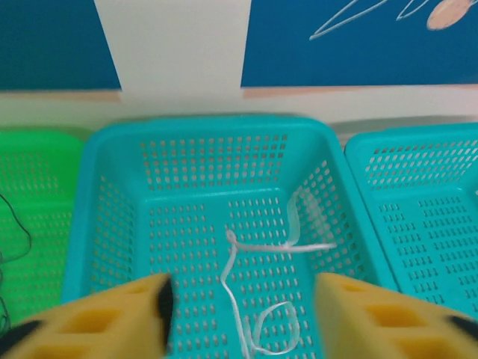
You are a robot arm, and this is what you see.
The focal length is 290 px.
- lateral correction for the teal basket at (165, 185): left
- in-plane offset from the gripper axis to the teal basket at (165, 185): left 9.4 cm and down 9.0 cm
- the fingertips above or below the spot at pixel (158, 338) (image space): above
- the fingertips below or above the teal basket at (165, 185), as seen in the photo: below
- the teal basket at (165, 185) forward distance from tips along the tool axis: 25.0 cm
